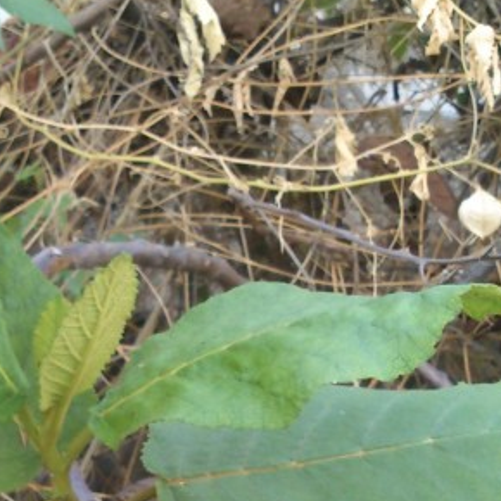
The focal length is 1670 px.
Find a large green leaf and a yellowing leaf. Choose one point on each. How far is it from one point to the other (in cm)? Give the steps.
Large green leaf: at (412, 475), depth ≈ 74.6 cm
Yellowing leaf: at (88, 334), depth ≈ 70.3 cm
Offset in the image plane ≈ 15.3 cm
Depth offset = 74.6 − 70.3 = 4.3 cm
Total distance = √(offset in the image plane² + depth offset²) = √(15.3² + 4.3²) = 15.9 cm
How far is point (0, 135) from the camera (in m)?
1.302
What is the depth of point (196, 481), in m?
0.776
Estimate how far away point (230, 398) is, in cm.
67.1
